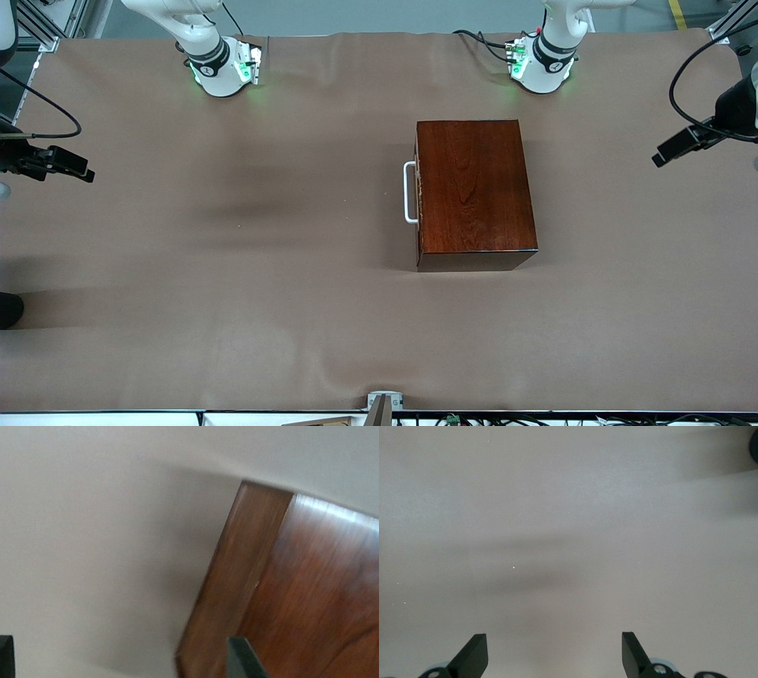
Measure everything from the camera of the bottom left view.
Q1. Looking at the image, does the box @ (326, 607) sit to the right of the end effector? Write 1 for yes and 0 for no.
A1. 1

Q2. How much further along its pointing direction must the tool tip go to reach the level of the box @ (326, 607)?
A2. 25.1 centimeters forward.

